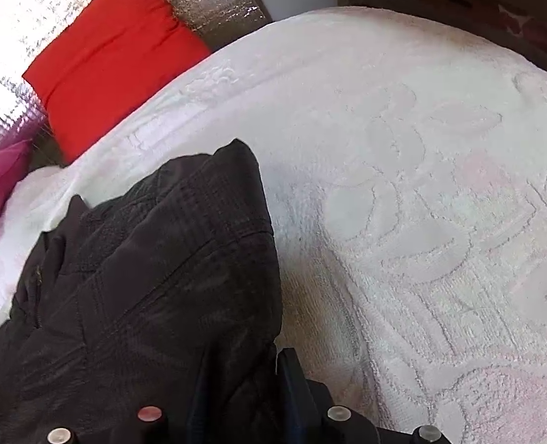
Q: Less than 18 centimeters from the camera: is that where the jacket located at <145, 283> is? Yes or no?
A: yes
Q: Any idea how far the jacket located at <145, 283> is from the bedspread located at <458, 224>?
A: around 15.5 centimeters
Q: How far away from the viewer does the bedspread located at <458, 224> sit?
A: around 13.1 centimeters
